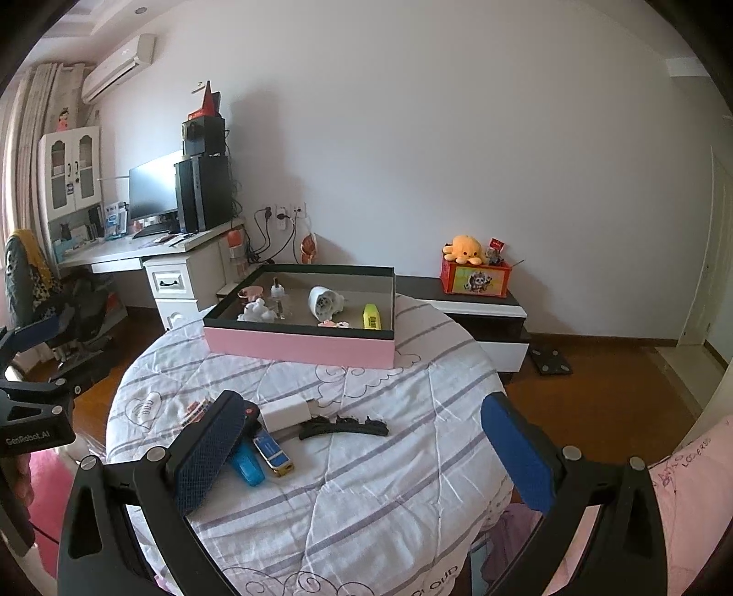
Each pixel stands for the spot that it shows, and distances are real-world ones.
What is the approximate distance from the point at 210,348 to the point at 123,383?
16.3 cm

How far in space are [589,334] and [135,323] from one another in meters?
3.504

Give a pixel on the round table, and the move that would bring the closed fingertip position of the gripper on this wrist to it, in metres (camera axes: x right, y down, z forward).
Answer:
[412,459], offset (0.049, 0.102, 0.114)

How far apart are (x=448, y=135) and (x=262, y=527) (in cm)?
152.3

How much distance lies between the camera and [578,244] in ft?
4.199

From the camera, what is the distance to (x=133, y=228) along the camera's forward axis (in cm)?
147.2

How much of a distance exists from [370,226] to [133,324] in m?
2.034

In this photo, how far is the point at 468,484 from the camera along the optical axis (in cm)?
21.2

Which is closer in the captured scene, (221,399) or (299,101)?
(221,399)

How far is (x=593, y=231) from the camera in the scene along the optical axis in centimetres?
122.6

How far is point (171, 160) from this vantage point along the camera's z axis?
1.150m

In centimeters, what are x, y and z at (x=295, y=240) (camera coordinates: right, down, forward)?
(-35.4, -40.0, 147.1)

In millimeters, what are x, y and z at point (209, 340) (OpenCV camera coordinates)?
(-230, 40, 384)

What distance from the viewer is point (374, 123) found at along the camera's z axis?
1.156m

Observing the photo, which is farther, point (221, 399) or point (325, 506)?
point (325, 506)

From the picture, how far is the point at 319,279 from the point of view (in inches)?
22.38

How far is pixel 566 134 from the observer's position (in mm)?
1003

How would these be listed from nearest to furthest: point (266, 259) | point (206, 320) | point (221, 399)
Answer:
point (221, 399)
point (206, 320)
point (266, 259)
